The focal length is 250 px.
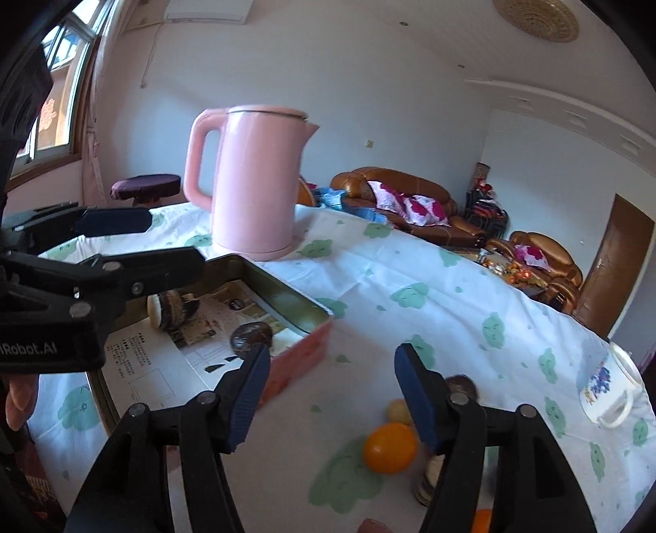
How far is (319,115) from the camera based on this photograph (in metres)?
2.169

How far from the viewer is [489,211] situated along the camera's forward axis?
3172 millimetres

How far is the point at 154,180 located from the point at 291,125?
1.854 m

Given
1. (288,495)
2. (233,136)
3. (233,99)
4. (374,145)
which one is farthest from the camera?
(374,145)

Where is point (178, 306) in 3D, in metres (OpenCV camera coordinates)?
(-0.140, 0.022, 0.199)

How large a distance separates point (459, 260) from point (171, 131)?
239.0 cm

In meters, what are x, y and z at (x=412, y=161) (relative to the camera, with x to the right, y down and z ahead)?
(1.086, -1.616, 2.976)

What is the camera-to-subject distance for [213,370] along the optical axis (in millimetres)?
185

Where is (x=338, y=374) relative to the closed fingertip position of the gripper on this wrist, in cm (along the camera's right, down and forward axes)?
(0.5, 4.5, 8.6)

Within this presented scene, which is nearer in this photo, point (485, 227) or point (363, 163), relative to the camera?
point (363, 163)

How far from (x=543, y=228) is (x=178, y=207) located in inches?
172.52

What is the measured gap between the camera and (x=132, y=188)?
1280 millimetres

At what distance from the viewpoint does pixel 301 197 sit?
125.1cm

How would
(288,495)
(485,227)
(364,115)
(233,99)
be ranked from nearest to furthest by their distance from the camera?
(288,495) < (233,99) < (364,115) < (485,227)

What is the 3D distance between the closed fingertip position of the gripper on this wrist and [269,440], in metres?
0.088

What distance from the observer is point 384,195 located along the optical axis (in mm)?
2331

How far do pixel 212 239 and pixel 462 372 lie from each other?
40.4cm

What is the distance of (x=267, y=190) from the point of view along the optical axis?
12.73 inches

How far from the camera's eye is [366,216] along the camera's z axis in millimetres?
1552

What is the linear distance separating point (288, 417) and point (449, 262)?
0.339 m

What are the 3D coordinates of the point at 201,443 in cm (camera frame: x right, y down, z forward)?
(-3.6, 4.4, 5.2)

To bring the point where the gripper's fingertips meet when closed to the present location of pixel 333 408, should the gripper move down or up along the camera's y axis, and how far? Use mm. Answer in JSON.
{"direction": "down", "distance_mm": 63}

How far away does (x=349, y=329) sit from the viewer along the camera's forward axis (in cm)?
27.1

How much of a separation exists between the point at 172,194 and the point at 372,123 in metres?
2.239

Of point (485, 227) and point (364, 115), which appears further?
point (485, 227)

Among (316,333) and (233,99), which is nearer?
(316,333)

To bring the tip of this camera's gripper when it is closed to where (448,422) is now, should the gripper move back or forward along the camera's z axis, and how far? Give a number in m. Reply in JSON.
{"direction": "back", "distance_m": 0.064}
